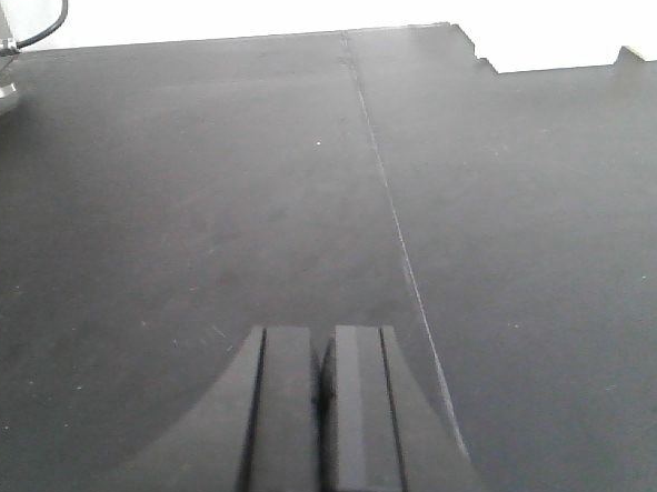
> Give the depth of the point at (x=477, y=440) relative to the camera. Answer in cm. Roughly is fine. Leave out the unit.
25
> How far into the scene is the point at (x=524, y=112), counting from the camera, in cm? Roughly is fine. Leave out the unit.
52
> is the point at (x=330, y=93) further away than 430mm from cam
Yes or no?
Yes
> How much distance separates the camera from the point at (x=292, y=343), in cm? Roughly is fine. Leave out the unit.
10
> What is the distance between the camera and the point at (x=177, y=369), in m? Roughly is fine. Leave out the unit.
0.29
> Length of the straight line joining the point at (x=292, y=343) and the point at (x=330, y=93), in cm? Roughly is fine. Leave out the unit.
51
